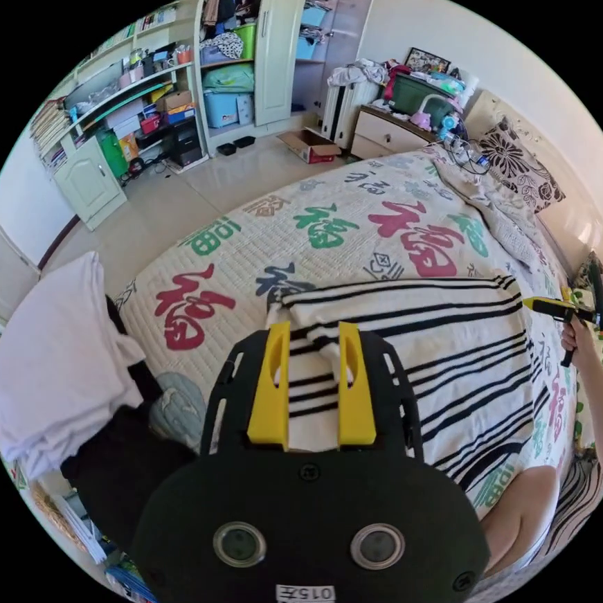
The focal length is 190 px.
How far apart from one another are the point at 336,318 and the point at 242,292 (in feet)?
0.418

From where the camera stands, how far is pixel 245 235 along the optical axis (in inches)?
11.80

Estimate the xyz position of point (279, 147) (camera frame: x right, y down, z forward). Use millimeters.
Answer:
(-196, -1242, 1288)

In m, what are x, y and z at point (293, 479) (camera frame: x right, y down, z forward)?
(-0.003, 0.049, 0.039)

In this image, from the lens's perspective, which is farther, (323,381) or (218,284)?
(218,284)

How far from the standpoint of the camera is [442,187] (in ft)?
1.531

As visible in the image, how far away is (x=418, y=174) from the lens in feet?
1.574

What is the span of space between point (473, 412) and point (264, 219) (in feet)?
1.494

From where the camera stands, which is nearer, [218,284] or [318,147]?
[218,284]

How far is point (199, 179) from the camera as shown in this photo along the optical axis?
108.0 centimetres

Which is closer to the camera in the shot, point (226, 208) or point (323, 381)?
point (323, 381)

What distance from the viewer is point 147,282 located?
10.11 inches

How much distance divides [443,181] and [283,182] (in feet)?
2.920

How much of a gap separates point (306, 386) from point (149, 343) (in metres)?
0.218

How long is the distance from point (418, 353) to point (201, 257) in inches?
13.38

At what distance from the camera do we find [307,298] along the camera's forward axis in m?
0.248

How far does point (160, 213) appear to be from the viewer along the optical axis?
3.106 feet

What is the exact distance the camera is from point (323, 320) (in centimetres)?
23.4

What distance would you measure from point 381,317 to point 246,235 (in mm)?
239

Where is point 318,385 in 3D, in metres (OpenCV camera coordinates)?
(0.018, 0.093, 0.203)

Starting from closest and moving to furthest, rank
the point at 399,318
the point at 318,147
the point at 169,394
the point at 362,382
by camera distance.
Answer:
1. the point at 362,382
2. the point at 169,394
3. the point at 399,318
4. the point at 318,147

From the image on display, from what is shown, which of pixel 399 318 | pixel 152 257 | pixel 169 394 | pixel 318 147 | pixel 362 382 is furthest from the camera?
pixel 318 147

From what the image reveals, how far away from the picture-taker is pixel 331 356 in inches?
8.38
